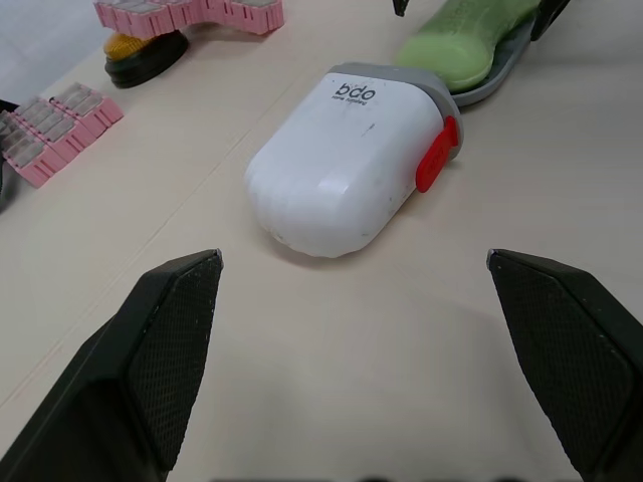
[request] How much is the width of the cover?
[reply] 9 centimeters
[request] What depth would a depth sensor at the camera report for the cover?
[reply] 15 centimeters
